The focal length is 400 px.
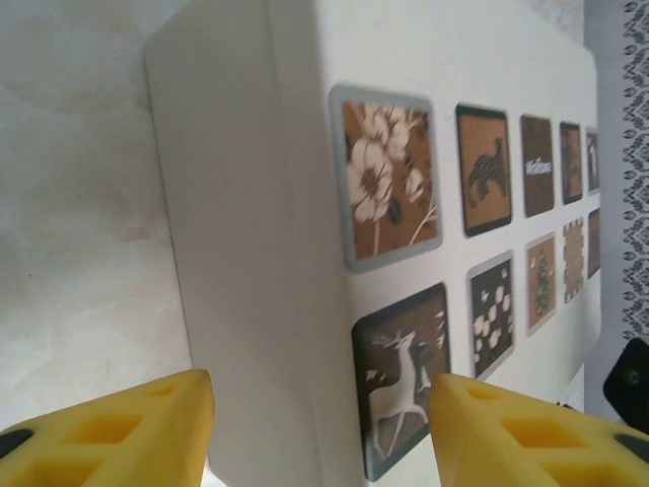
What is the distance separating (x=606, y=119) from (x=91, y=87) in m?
0.70

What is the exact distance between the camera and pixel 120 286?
0.13 m

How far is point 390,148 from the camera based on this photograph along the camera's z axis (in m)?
0.09

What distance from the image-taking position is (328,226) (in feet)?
0.28

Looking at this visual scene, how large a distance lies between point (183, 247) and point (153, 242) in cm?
1.2

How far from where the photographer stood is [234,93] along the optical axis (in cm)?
9.7

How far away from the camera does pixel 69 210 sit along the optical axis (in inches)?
4.73

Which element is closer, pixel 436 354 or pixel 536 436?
pixel 536 436

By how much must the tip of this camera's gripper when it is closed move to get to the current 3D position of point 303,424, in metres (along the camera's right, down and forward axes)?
(-0.004, 0.012, 0.009)

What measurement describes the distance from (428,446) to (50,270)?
119mm

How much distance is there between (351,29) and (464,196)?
6.0 centimetres

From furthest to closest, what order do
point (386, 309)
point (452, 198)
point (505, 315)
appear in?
1. point (505, 315)
2. point (452, 198)
3. point (386, 309)

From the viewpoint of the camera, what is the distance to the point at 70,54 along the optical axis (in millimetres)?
120

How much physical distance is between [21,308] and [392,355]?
0.340 feet

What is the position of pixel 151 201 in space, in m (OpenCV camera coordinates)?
(-0.057, -0.016, 0.138)

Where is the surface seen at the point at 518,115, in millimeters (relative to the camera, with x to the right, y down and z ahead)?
(73, -48, 144)

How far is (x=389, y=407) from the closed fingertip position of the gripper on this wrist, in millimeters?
17

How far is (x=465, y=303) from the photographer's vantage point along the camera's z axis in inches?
4.69

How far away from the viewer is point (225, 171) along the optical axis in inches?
4.29

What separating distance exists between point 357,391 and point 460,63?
0.09 meters

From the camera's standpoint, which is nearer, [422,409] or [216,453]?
[422,409]

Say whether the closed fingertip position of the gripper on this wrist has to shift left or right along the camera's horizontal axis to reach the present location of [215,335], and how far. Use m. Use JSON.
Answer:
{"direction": "left", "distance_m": 0.034}

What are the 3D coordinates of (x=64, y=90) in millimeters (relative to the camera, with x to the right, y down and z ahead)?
(-76, -47, 119)

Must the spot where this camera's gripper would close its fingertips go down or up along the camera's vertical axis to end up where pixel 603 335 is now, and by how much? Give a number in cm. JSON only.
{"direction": "down", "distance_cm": 10.3}

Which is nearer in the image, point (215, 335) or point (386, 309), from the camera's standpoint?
point (386, 309)

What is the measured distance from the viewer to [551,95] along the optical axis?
6.71 inches

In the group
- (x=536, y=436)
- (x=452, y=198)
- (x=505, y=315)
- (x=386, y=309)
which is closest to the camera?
(x=536, y=436)
